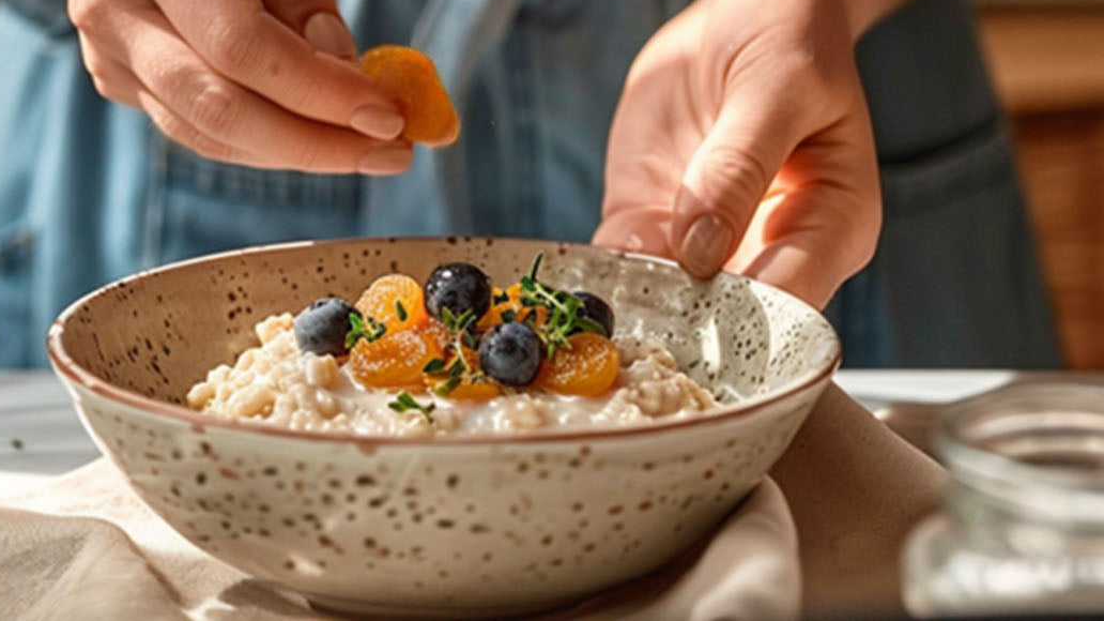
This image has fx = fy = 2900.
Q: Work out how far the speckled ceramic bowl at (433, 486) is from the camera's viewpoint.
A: 0.63 m
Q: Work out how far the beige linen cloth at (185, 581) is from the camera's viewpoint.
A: 0.70 m
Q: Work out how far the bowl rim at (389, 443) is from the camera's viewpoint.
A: 0.63 m
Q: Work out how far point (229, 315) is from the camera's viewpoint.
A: 0.80 m
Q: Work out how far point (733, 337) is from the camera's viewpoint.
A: 0.78 m
